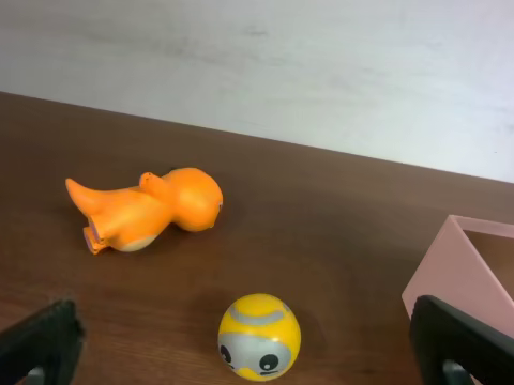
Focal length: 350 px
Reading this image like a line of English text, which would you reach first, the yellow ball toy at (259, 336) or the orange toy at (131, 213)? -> the orange toy
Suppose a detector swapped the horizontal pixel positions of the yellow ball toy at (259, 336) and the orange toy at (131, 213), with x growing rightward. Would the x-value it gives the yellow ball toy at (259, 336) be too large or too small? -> too small
